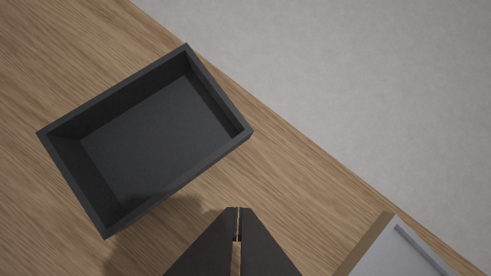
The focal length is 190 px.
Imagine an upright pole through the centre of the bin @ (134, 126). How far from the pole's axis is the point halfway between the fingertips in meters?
0.093
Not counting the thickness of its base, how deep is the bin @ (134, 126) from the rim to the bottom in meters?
0.035
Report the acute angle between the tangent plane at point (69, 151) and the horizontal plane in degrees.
90
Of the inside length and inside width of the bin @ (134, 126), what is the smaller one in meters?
0.090
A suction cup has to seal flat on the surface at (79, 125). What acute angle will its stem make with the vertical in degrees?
90
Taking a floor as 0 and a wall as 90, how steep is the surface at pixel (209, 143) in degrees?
0
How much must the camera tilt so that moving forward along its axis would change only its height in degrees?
10
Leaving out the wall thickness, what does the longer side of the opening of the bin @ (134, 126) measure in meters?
0.130
